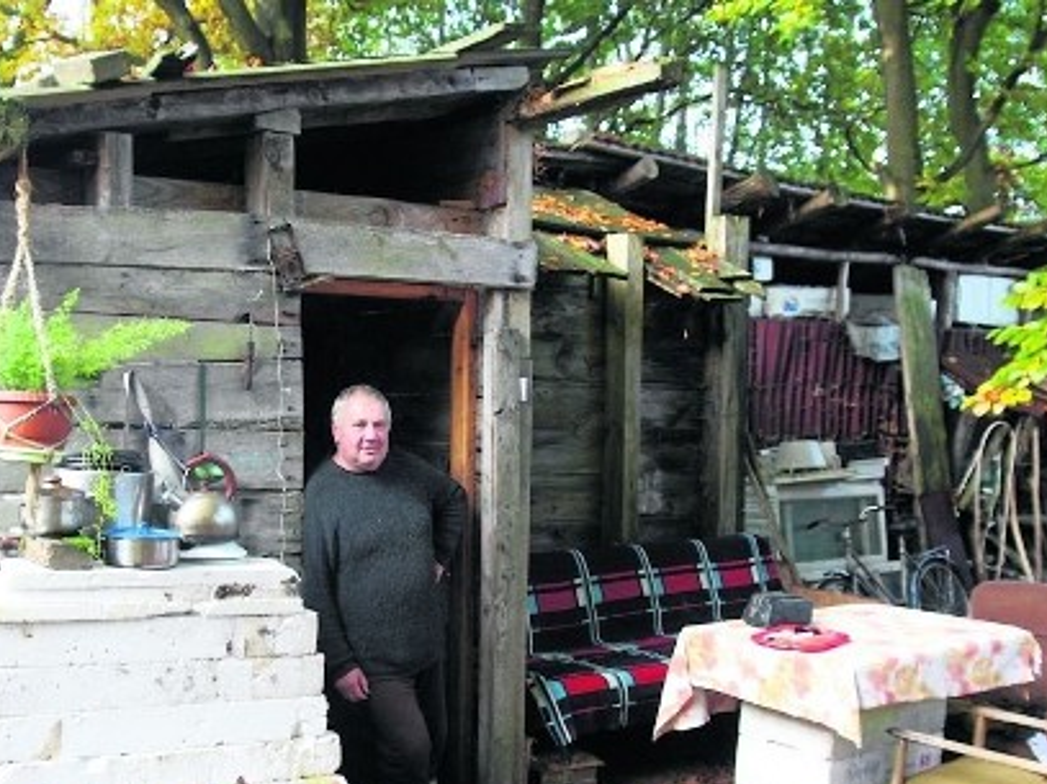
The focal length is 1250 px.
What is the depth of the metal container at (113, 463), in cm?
447.3
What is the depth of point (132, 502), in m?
4.32
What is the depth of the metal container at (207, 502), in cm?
455.9
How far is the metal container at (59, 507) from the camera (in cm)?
417.6
